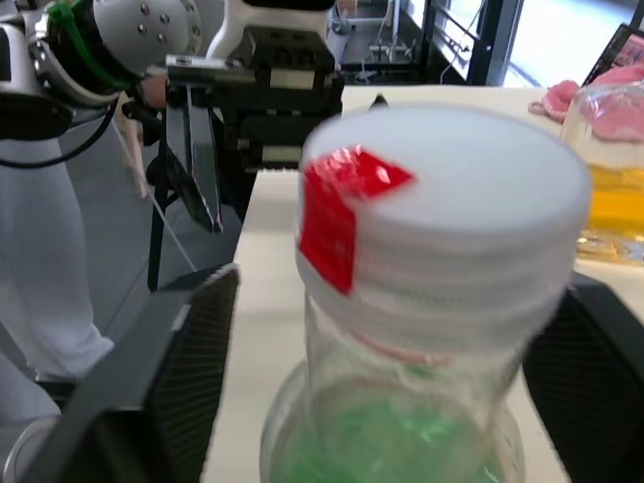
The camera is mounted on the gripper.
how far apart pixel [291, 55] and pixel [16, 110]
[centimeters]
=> 21.3cm.
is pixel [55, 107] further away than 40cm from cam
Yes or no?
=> No.
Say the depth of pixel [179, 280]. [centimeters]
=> 8.3cm.
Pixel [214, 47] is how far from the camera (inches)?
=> 8.3in.
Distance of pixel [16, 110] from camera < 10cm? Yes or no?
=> No.
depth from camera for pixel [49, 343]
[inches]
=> 36.4in.
